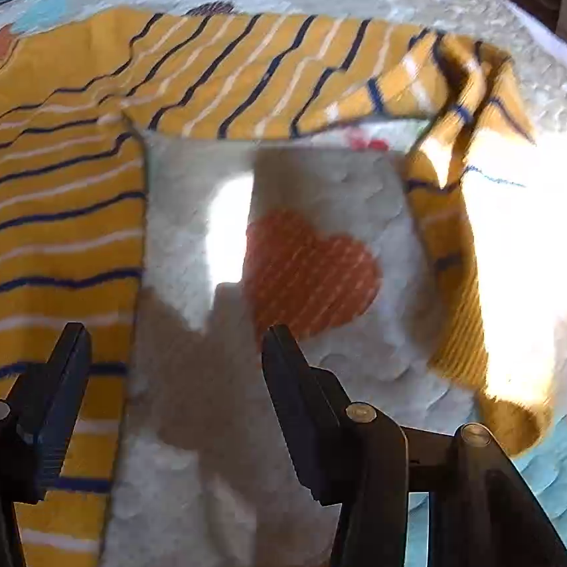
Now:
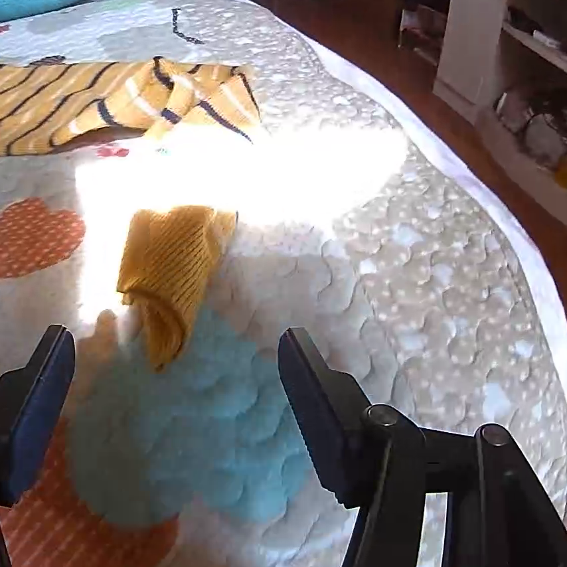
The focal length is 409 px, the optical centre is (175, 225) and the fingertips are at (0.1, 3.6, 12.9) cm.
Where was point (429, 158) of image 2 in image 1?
out of view
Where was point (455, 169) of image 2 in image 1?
out of view
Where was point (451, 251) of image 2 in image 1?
out of view
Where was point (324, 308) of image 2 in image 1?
out of view
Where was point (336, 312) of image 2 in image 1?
out of view
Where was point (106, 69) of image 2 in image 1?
[308, 25]
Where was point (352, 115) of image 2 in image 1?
out of view
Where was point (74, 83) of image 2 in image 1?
[273, 42]
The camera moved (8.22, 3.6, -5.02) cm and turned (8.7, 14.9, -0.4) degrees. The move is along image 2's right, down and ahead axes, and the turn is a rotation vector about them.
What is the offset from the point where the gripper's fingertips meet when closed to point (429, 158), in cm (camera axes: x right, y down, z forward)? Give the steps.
In image 1: out of view, so can't triangulate
Depth ≈ 22.9 cm
Right of the camera ≈ 16.7 cm
Down from the camera ≈ -4.5 cm
Offset = (right, down, depth) − fingertips = (16.7, -4.5, 22.9) − (0.1, 3.6, 12.9) = (16.6, -8.1, 10.0) cm
Between the fingers? no
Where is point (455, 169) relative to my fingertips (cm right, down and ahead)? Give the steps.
In image 1: out of view, so can't triangulate
Depth ≈ 22.9 cm
Right of the camera ≈ 19.0 cm
Down from the camera ≈ -3.8 cm
Offset = (right, down, depth) − fingertips = (19.0, -3.8, 22.9) − (0.1, 3.6, 12.9) = (18.9, -7.4, 10.0) cm
Between the fingers? no
